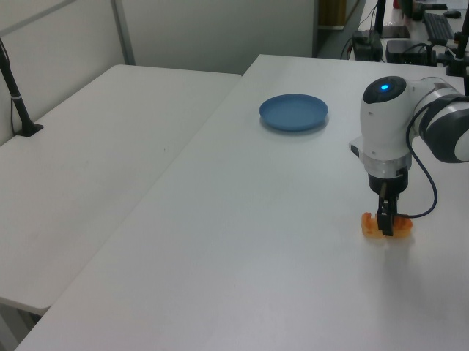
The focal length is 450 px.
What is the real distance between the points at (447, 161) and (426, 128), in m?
0.064
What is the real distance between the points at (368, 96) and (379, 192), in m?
0.216
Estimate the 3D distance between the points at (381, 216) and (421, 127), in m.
0.204
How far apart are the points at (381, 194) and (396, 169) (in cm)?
7.7
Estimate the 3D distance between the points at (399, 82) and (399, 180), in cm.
20.1
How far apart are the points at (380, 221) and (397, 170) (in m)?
0.125
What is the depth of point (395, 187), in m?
0.863
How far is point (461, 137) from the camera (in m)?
0.696
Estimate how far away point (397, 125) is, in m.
0.760
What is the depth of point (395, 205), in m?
0.908
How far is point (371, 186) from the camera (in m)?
0.896
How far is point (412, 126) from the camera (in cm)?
79.9
